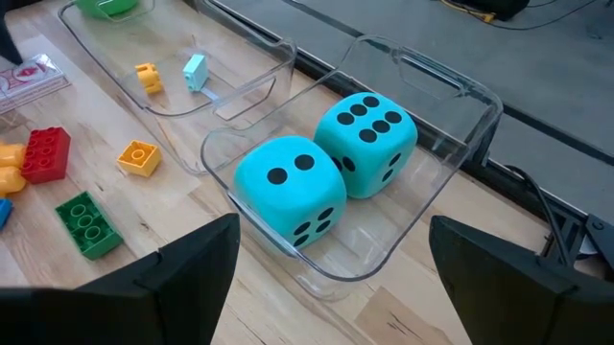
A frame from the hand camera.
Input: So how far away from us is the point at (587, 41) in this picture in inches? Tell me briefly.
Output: It's about 89.5 inches away.
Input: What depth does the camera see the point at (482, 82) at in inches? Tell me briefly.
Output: Maybe 77.8 inches.
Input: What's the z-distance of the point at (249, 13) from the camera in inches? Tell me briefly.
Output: 93.2 inches, roughly.
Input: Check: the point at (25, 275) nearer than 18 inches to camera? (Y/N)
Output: Y
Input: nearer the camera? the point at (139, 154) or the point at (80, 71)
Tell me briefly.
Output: It's the point at (139, 154).
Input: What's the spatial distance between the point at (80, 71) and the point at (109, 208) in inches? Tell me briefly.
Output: Approximately 10.1 inches.
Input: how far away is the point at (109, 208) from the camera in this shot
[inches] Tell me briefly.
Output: It's about 13.0 inches away.
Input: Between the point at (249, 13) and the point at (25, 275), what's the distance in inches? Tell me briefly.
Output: My estimate is 97.2 inches.
